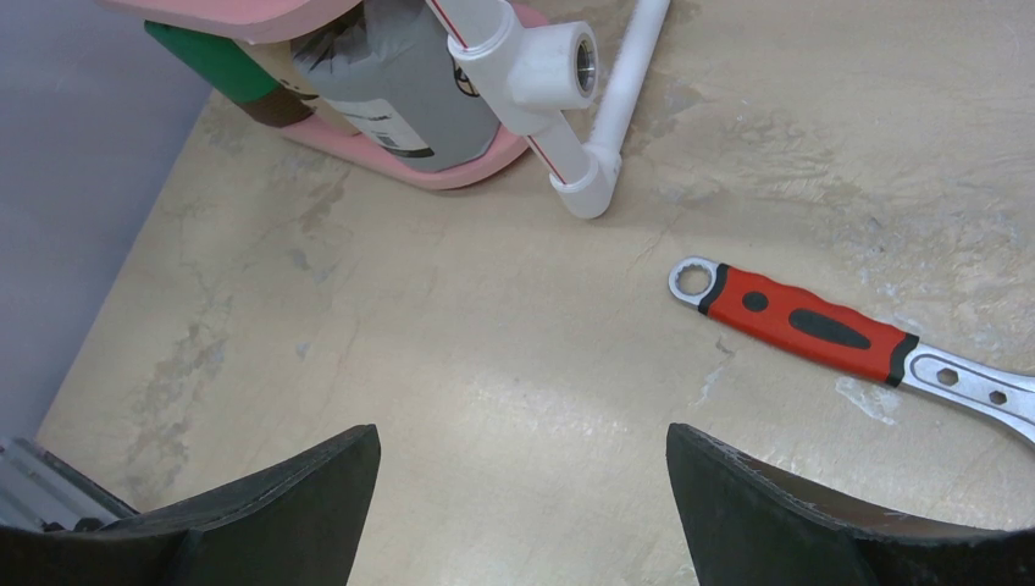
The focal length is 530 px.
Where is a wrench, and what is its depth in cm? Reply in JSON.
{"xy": [820, 330], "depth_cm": 28.6}
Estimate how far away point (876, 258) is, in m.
0.30
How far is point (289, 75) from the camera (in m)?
0.39
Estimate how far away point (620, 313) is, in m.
0.35
